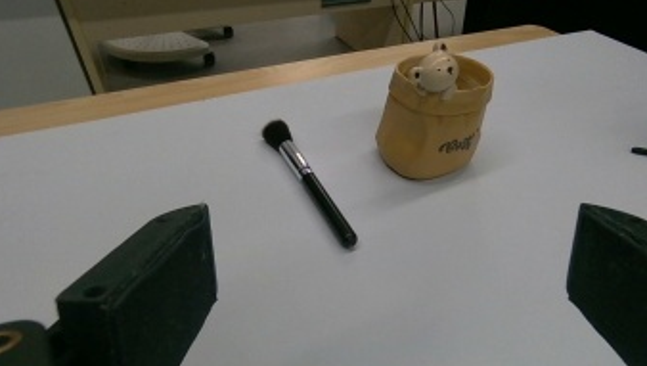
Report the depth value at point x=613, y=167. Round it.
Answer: About 35 centimetres from the camera.
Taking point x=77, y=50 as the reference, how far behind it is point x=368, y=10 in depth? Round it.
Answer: Around 62 centimetres deeper.
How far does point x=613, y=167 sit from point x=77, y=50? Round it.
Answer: approx 141 centimetres
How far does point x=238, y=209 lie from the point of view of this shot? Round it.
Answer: About 31 centimetres.
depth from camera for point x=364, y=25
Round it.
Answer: I'd estimate 197 centimetres.
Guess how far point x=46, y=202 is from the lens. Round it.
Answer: About 31 centimetres from the camera.
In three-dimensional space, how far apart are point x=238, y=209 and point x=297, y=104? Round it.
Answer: My estimate is 16 centimetres.
